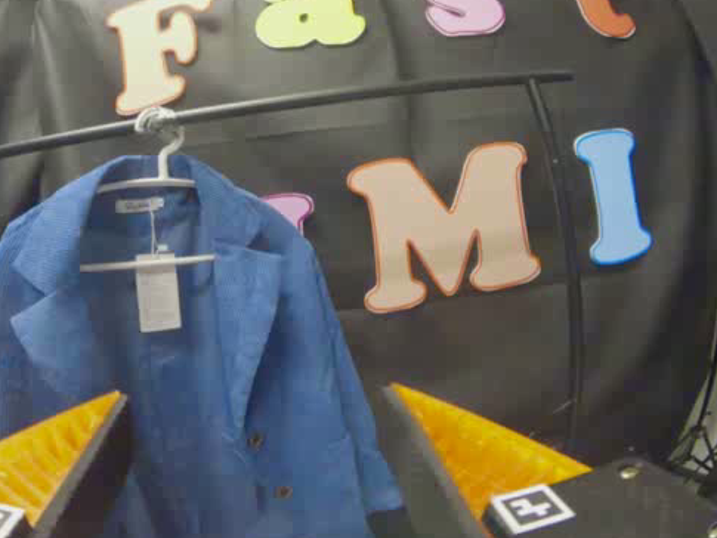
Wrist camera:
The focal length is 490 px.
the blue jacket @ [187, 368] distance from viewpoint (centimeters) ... 50.4
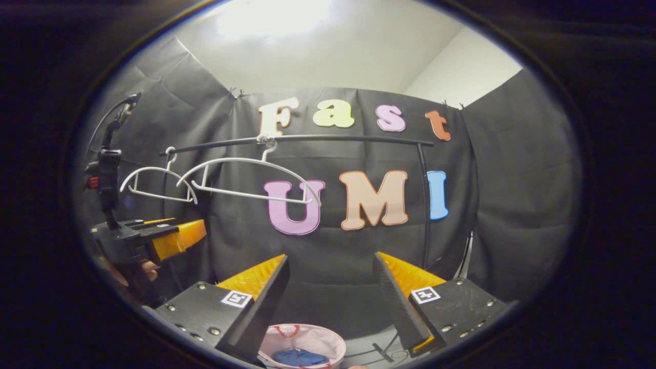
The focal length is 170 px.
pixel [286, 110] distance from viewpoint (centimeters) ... 88.2
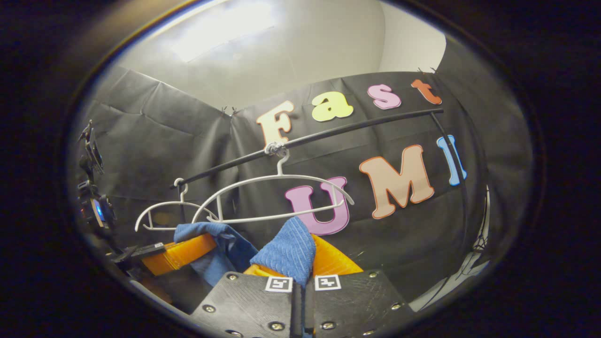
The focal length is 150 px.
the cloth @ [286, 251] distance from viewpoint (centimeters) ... 9.8
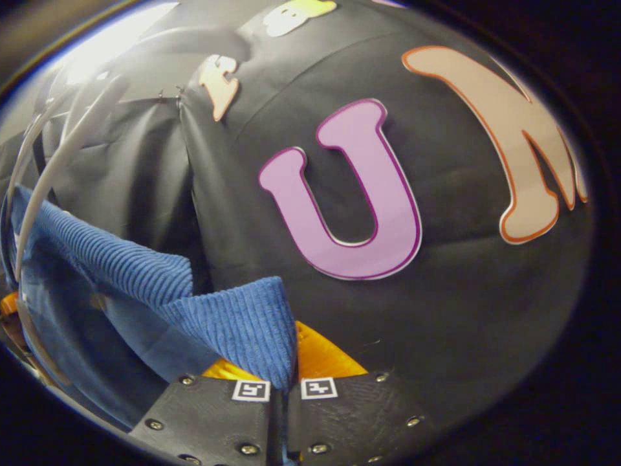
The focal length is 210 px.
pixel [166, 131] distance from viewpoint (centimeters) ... 58.4
